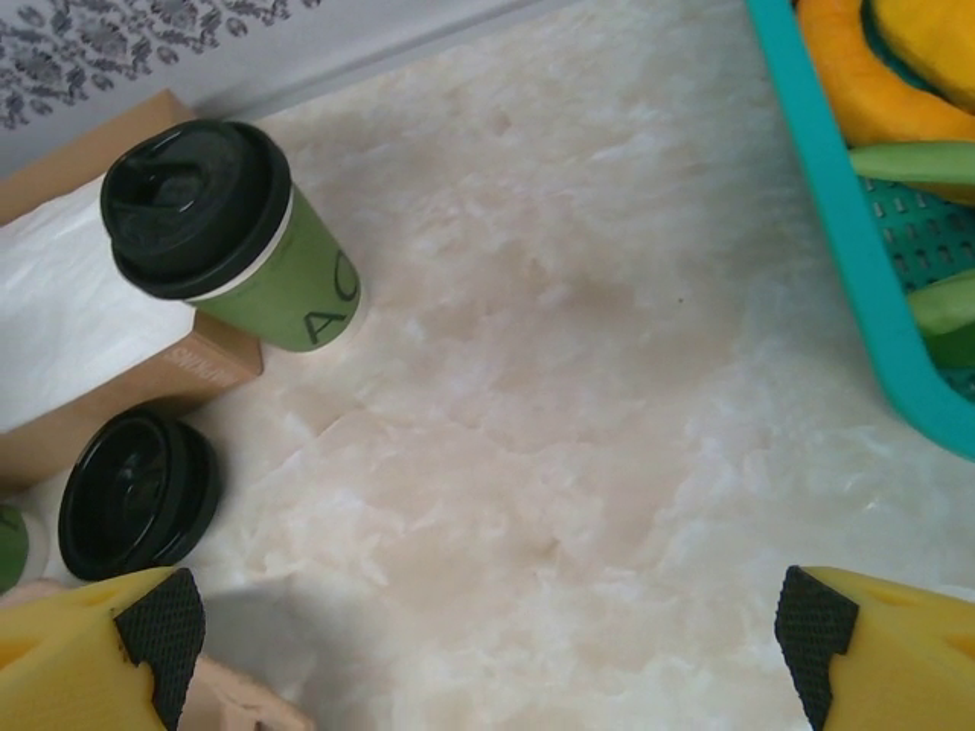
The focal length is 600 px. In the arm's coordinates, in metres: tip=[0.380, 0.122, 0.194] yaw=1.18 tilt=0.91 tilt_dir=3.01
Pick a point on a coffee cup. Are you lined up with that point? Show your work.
Coffee cup: at (246, 229)
Spot straight below the gripper: (624, 622)
Error right in the picture ≈ -0.126 m
Error up in the picture ≈ 0.149 m
Picture right, in the arm's axes = (cos(yaw), sin(yaw)) = (cos(1.18), sin(1.18)) = (0.381, 0.925)
Picture up, in the arm's axes = (-sin(yaw), cos(yaw)) = (-0.925, 0.381)
Move = error right * picture right + error up * picture up = -0.126 * (0.381, 0.925) + 0.149 * (-0.925, 0.381) = (-0.186, -0.060) m
Goal = tip + move = (0.380, 0.122) + (-0.186, -0.060) = (0.194, 0.062) m
Distance to move = sqrt((-0.186)^2 + (-0.060)^2) = 0.195 m
Lined up (within 0.02 m)? 0.195 >= 0.02, so no
